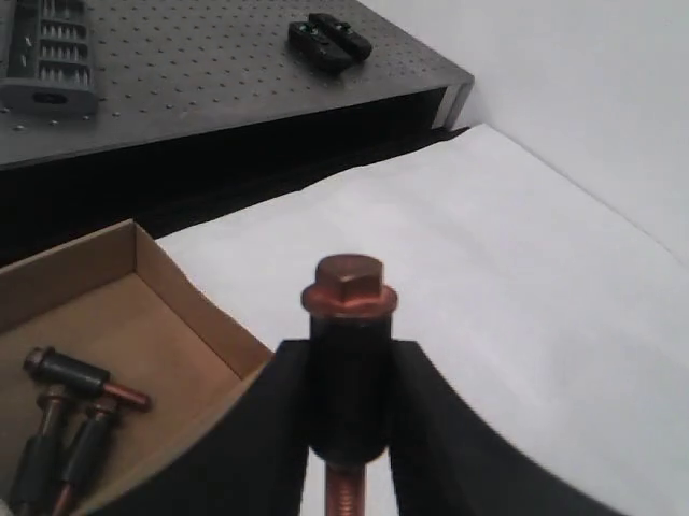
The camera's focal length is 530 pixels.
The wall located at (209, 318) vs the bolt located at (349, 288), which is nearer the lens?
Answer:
The bolt
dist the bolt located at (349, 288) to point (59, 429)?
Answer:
246 mm
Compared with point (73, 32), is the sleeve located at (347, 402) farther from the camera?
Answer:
No
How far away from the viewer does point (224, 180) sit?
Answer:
459 mm
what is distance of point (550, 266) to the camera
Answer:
532 mm
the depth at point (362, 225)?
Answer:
490 mm
